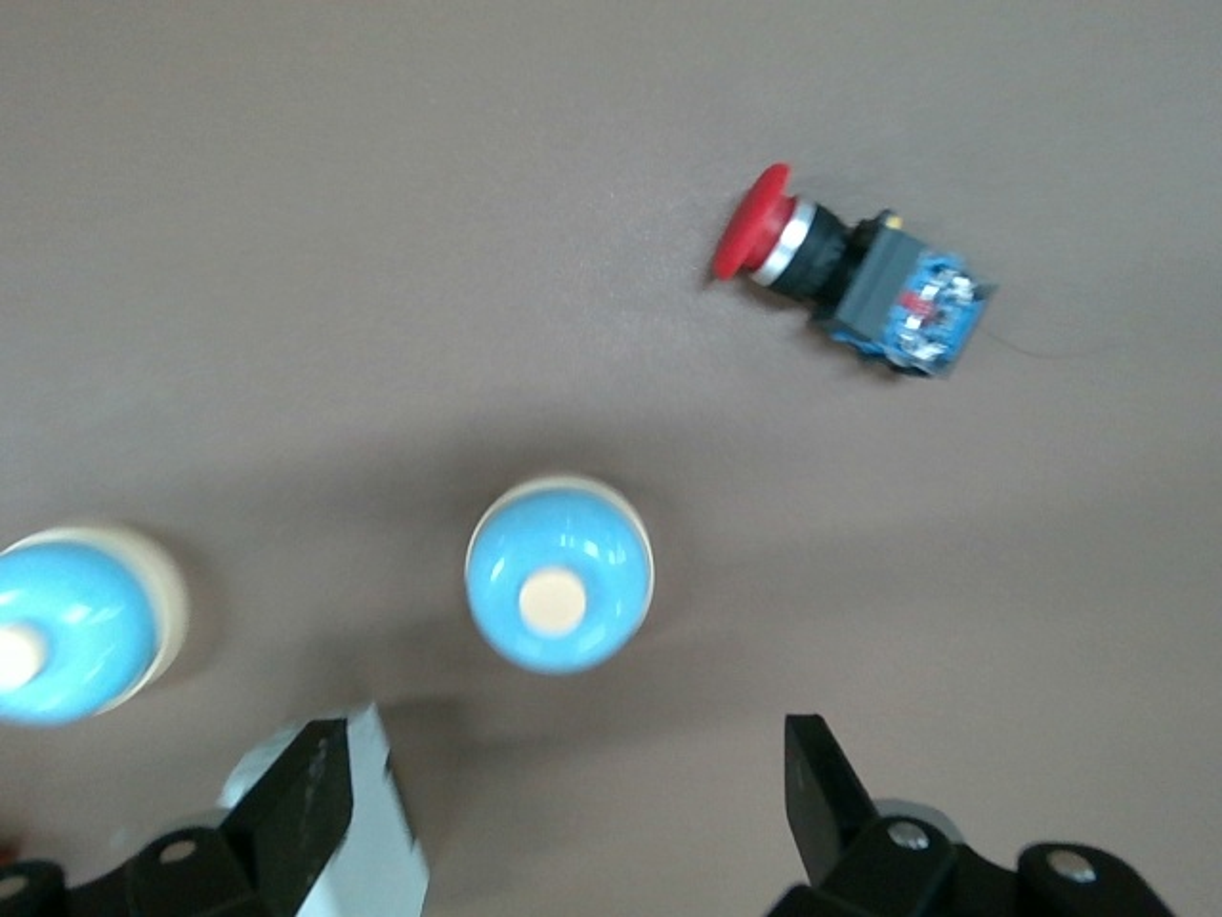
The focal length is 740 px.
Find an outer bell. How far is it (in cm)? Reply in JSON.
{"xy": [558, 574], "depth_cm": 21.8}
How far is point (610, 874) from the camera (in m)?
0.27
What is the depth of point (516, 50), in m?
0.23
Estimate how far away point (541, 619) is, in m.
0.22
